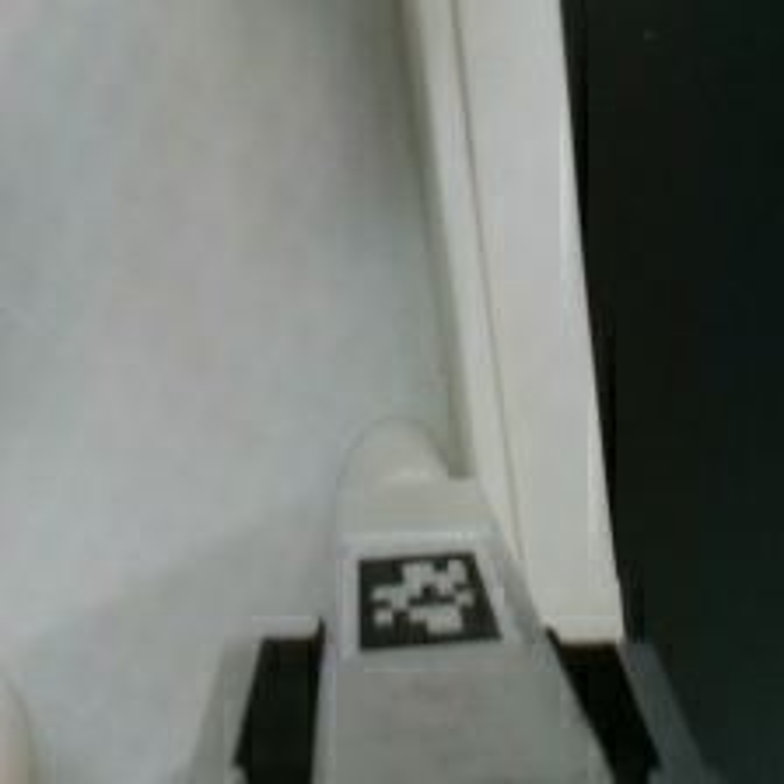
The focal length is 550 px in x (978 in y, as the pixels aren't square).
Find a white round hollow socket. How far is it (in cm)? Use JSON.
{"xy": [397, 453], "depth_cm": 14.3}
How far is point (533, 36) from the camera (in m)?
0.11
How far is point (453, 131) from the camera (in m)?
0.11
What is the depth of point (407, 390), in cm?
14.4
